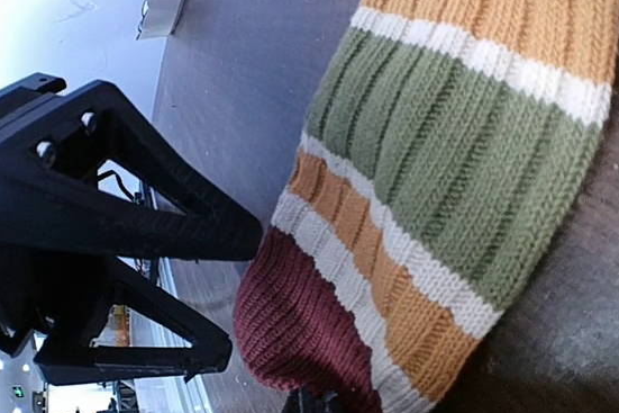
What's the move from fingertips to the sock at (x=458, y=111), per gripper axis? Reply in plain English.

Move 1.0 inches right, 3.0 inches up and 0.1 inches forward.

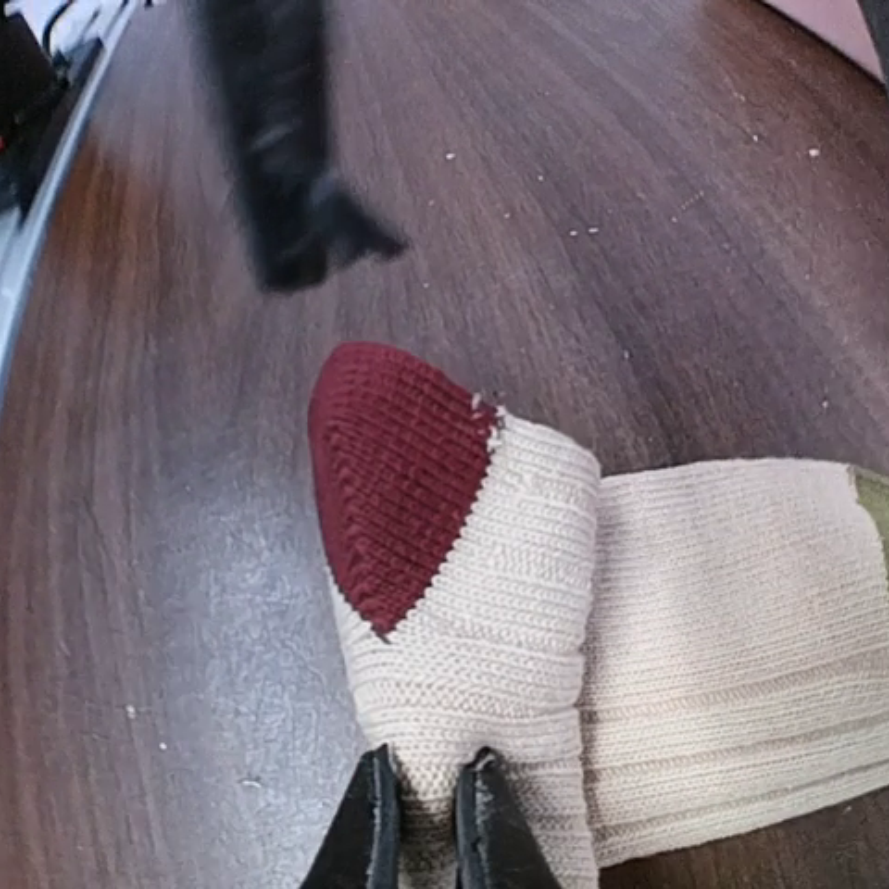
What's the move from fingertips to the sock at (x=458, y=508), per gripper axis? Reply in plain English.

Move 0.2 inches right, 1.6 inches up and 0.8 inches forward.

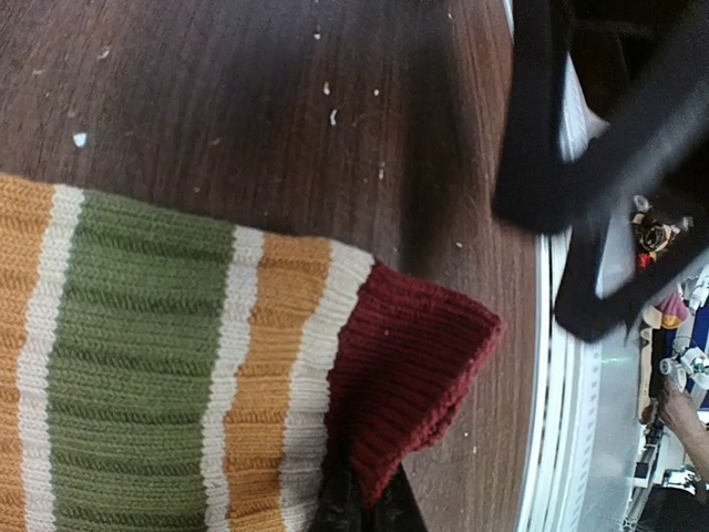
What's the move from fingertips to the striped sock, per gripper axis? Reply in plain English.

Move 1.4 inches left, 1.7 inches up and 0.3 inches back.

